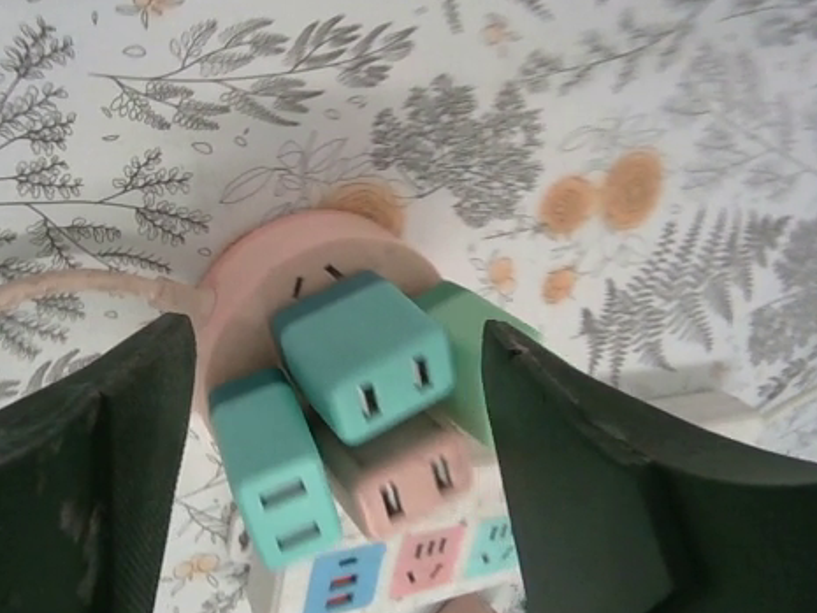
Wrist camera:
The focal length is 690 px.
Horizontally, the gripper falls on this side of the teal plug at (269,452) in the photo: right
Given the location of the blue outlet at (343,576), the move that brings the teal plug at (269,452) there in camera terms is 22mm right, 80mm down and 94mm forward.
